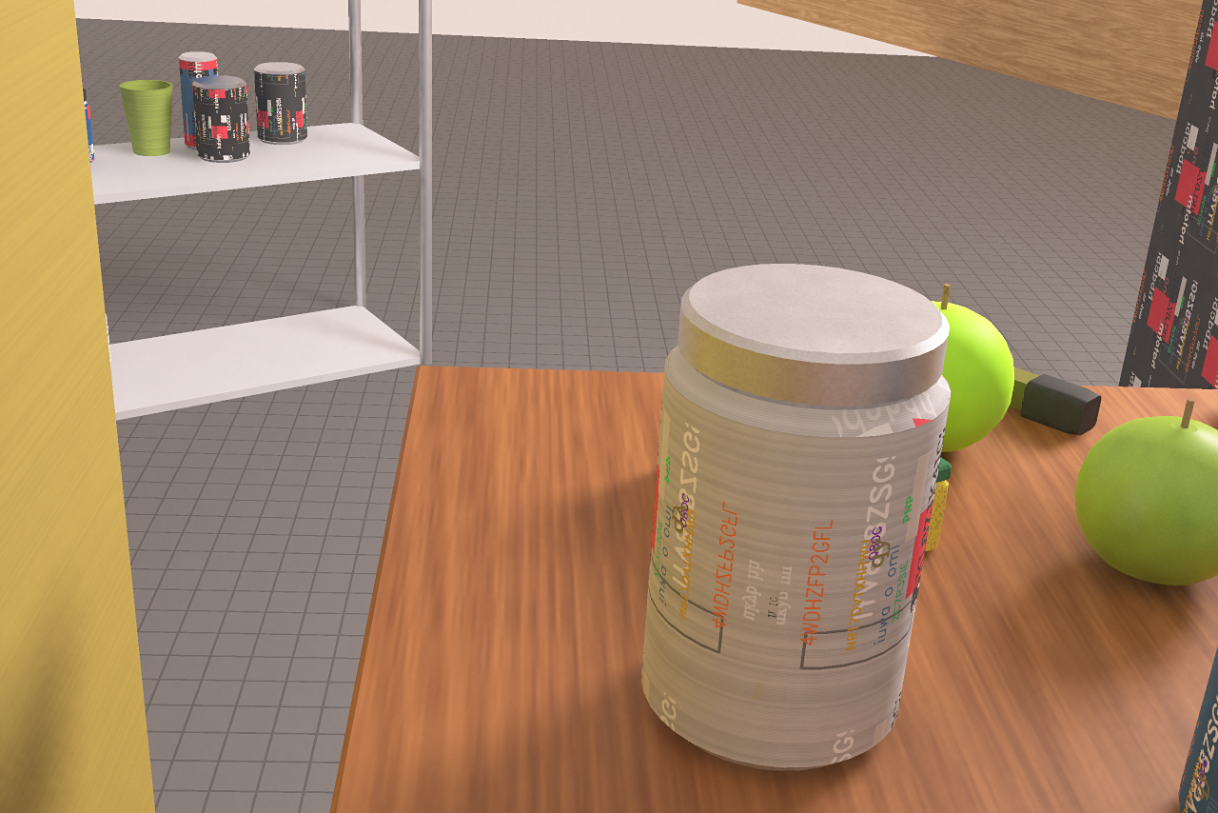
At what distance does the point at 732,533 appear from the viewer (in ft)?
1.19

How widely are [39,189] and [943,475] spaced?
353mm

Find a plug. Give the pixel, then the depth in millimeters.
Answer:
(1054,402), 606 millimeters

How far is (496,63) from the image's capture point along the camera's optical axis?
14.450 ft

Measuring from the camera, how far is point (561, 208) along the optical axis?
3039 mm

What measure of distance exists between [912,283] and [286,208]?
1.27 meters

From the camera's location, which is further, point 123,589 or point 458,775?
point 123,589

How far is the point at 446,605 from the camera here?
0.46 metres

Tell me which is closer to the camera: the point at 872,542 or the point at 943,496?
the point at 872,542

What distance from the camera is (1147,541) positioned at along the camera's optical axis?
18.59 inches

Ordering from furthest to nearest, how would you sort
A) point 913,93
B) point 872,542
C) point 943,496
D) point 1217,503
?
point 913,93
point 943,496
point 1217,503
point 872,542

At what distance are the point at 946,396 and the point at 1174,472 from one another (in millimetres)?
142

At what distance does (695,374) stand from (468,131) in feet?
10.92

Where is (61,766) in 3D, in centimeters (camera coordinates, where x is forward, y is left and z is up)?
(59.0, 22.7, -14.9)

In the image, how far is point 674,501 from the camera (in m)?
0.38

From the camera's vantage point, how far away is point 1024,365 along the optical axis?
2.36 metres

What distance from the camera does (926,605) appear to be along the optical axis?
0.48 metres

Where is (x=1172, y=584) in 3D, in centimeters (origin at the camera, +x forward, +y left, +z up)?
(48.5, -19.2, -6.0)
